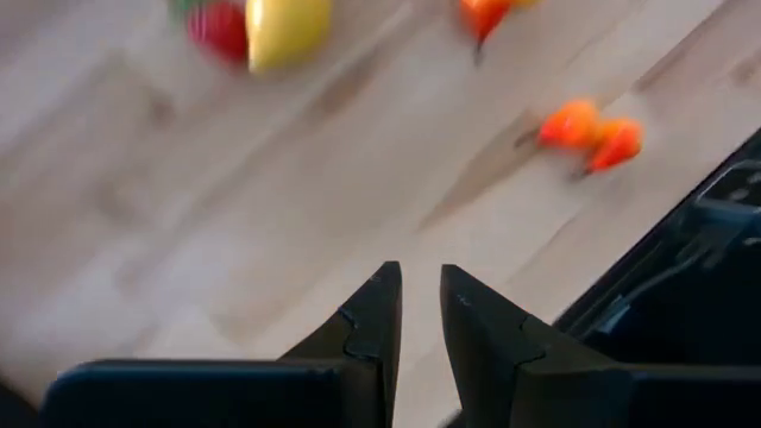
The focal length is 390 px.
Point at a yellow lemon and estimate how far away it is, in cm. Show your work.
Pixel: (287, 23)
Endpoints: (249, 36), (325, 36)
Span in pixels = 325 - 249 = 76 px
Actual span: about 3.9 cm
Distance from the camera = focal length * actual span / span in pixels = 390 * 3.9 / 76 = 20.0 cm
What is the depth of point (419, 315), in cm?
26.1
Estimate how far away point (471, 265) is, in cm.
26.3
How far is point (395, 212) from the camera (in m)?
0.250
